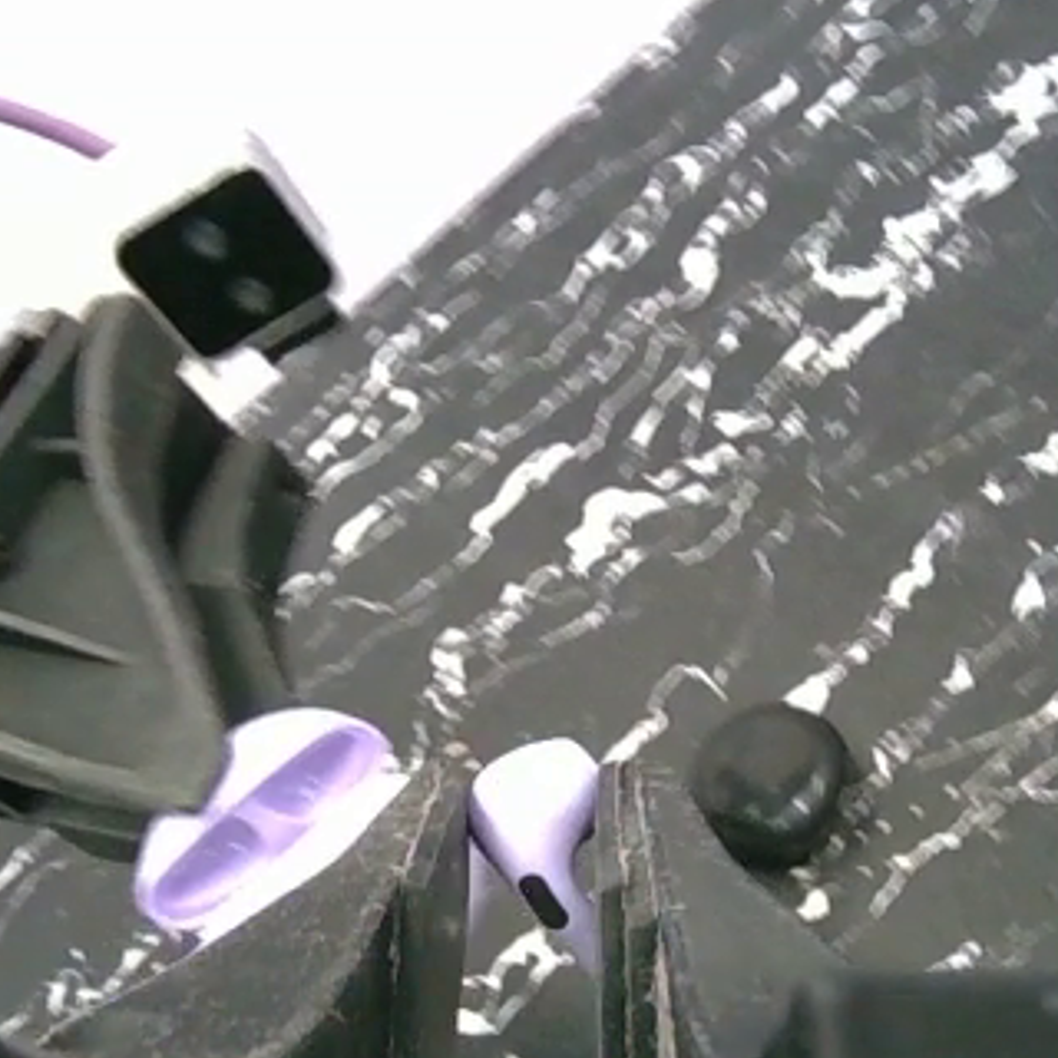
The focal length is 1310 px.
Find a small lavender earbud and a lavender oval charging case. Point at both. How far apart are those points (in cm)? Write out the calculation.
Small lavender earbud: pixel (533, 798), depth ≈ 14.2 cm
Lavender oval charging case: pixel (309, 781), depth ≈ 21.4 cm
Gap across the image ≈ 4.1 cm
Depth gap = 21.4 − 14.2 = 7.2 cm
Total distance = √(gap across the image² + depth gap²) = √(4.1² + 7.2²) = 8.3 cm
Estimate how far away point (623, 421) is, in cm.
53.5
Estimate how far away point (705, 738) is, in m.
0.42
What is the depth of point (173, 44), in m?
0.61
